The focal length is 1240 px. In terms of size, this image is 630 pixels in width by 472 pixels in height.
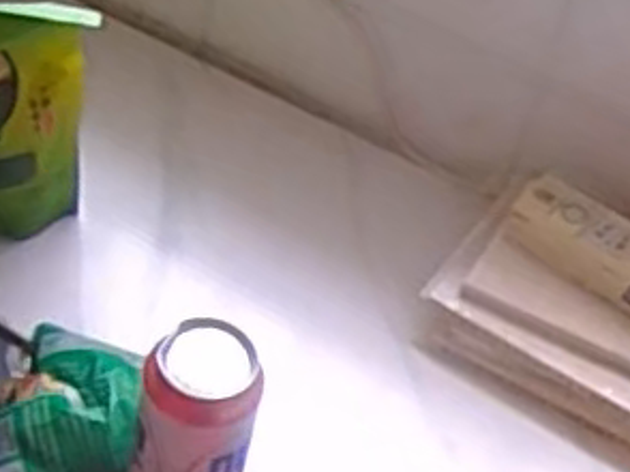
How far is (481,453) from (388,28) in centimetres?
34.4

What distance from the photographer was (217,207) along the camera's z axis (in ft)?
3.402

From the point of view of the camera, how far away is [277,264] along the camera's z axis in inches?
39.50

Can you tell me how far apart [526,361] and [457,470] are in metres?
0.090

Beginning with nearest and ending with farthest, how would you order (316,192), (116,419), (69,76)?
(116,419) → (69,76) → (316,192)

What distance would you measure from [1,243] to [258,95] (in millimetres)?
281

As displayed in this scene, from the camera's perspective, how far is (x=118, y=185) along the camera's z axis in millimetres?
1028

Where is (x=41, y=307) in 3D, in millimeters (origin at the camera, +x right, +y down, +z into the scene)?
(-199, 52, 900)

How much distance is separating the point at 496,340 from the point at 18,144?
14.11 inches

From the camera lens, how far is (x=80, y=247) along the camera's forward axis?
0.926 metres

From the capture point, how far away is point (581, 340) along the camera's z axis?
874 millimetres

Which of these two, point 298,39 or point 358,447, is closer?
point 358,447

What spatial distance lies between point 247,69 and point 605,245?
36.0cm

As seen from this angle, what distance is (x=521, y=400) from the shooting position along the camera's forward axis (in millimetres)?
878

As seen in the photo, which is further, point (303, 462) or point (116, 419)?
point (303, 462)

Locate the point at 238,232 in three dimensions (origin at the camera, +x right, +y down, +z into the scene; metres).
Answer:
(-0.063, -0.003, 1.024)

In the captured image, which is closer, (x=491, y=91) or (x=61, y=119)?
(x=61, y=119)

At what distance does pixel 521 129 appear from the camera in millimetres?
984

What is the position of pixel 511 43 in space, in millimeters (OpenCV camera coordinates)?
(150, -147, 958)

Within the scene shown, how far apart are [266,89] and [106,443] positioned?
431mm

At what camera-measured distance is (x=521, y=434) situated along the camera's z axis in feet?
2.868

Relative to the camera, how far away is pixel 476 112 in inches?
39.20

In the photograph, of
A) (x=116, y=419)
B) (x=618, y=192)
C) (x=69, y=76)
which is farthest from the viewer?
(x=618, y=192)
